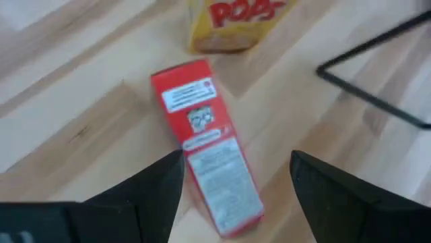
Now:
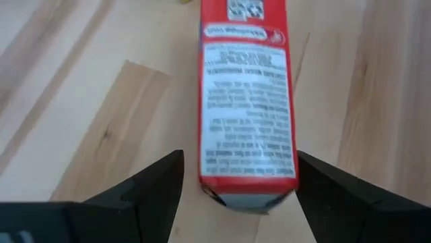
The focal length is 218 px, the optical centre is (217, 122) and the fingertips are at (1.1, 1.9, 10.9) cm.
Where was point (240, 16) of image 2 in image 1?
[200, 126]
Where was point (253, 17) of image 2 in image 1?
[208, 123]
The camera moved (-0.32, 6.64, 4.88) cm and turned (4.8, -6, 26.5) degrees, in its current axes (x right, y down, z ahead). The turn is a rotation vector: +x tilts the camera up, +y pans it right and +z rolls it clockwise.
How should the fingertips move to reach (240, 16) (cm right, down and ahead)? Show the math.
Same point in image 1: (200, 126)
Lens distortion: small
With the camera's turn undone = (200, 126) rotated by (-4.8, 6, -26.5) degrees = (230, 146)
Parallax in y = 146 − 16 = 130 px
Pixels from centre = 146 − 122 = 24 px
Depth = (focal length × move down − pixels from centre × move ahead) / parallax = (218 × 6.64 − 24 × 4.88) / 130 = (1447.52 − 117.12) / 130 = 1330.4 / 130 = 10.2 cm
Right of the camera = (x − centre x) × depth / focal length = (240 − 217) × 10.2 / 218 = 1.1 cm
Down from the camera = (y − centre y) × depth / focal length = (16 − 122) × 10.2 / 218 = -5.0 cm
Offset = (right, down, depth) − fingertips = (1.1, -5.0, 10.2) − (1.1, 1.9, 10.9) = (0.0, -6.9, -0.7) cm
Between the fingers? no
